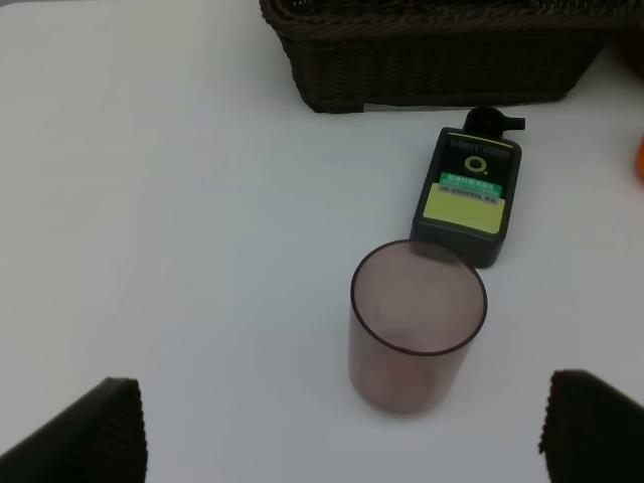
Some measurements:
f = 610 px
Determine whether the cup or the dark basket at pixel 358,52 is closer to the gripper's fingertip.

the cup

